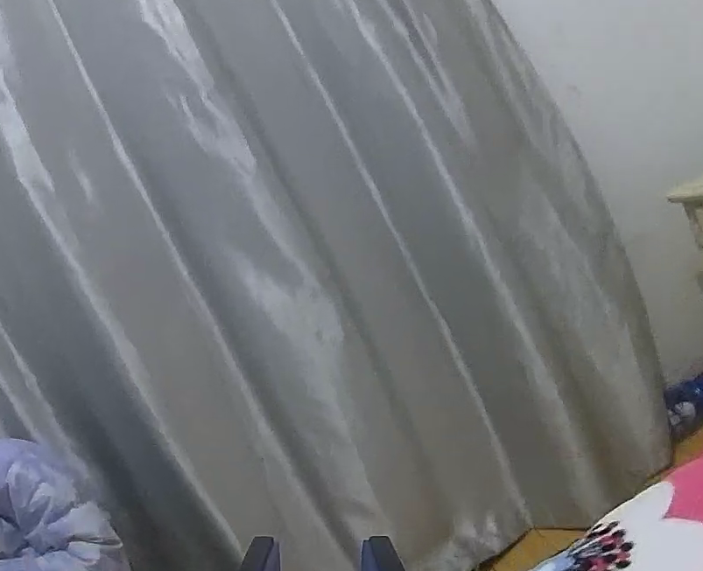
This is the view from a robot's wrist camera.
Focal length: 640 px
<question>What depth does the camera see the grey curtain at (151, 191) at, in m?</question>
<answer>1.20</answer>
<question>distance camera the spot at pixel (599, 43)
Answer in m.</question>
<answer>1.33</answer>
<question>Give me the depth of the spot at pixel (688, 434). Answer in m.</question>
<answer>1.35</answer>
